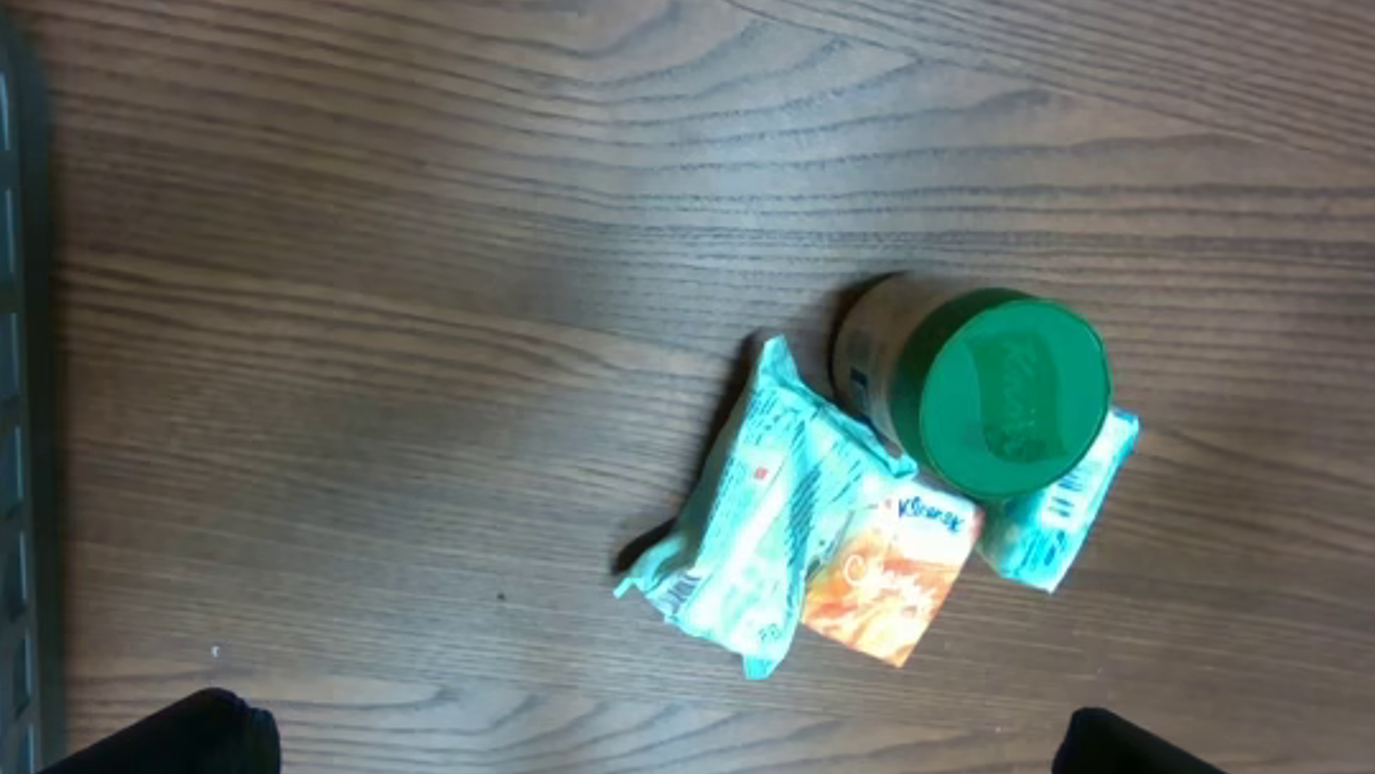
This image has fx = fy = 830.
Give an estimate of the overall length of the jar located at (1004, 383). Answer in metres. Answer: About 0.097 m.
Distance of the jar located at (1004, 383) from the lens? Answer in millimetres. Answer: I'd say 257 mm.
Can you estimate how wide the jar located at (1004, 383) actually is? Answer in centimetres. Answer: The jar located at (1004, 383): about 6.0 cm.
